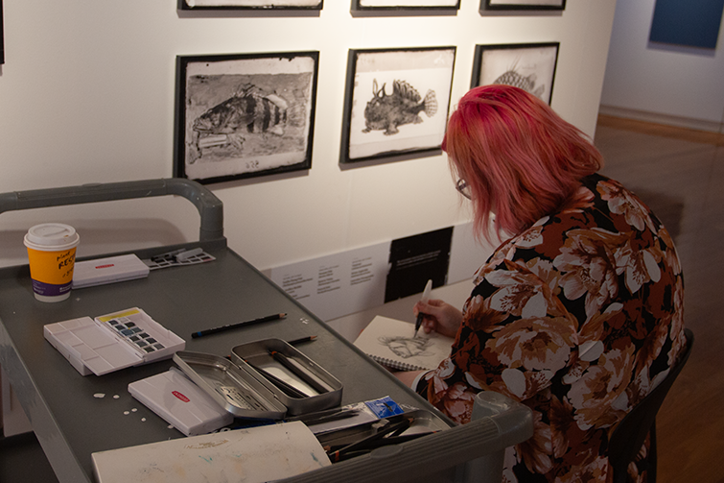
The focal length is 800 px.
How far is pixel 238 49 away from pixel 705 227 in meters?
4.65

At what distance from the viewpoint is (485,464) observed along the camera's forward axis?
119 centimetres

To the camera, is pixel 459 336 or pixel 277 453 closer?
pixel 277 453

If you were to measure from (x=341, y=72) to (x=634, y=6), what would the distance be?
25.6ft

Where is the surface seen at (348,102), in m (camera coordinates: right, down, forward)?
(-0.04, -0.43, 2.47)

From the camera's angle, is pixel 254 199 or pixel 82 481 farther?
pixel 254 199

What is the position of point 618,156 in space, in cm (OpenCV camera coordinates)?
(245, -82, 771)

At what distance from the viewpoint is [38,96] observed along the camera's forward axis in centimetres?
183

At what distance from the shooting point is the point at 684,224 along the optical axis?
5.85 m

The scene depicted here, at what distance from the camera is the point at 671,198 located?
255 inches

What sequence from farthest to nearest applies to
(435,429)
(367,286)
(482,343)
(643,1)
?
(643,1)
(367,286)
(482,343)
(435,429)

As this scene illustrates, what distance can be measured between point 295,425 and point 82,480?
32 cm

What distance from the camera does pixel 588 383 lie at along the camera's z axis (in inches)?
65.2

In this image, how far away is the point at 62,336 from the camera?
146 cm

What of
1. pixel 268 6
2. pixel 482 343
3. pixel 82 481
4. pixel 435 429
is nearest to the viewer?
pixel 82 481

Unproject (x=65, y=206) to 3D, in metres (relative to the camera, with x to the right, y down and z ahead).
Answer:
(-0.74, -0.09, 2.00)

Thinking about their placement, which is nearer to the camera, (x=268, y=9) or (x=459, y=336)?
(x=459, y=336)

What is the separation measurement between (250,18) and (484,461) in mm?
1384

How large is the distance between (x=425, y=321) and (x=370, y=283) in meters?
0.50

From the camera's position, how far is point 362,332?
2398 millimetres

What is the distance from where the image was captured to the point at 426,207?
2.94 metres

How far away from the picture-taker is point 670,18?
29.4 ft

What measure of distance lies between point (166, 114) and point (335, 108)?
1.92 feet
